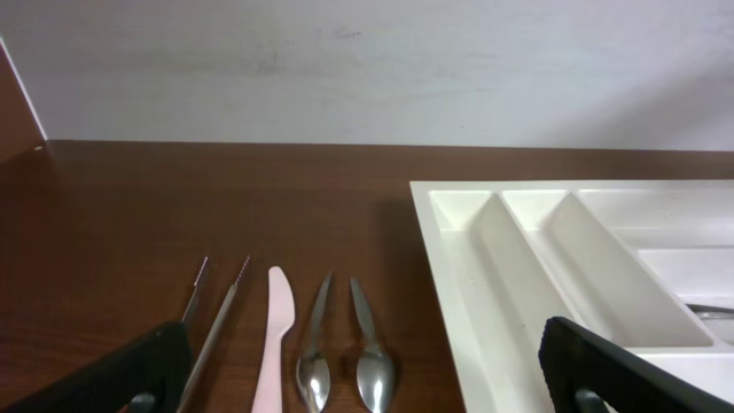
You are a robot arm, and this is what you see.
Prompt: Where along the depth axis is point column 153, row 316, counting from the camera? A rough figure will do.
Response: ~0.31 m

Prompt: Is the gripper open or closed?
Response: It is open.

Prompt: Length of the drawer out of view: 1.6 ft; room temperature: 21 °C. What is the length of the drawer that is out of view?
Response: The drawer is 1.6 ft long.

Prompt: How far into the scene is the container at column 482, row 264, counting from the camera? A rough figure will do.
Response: ~0.37 m

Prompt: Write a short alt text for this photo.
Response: Several utensils lie on a dark wooden surface beside a white tray with compartments.

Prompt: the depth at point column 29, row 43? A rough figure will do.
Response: ~0.55 m

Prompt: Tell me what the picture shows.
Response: A robot's gripper is over a brown table with a row of utensils, including metal spoons and a pale pink knife, next to a white divided organizer.

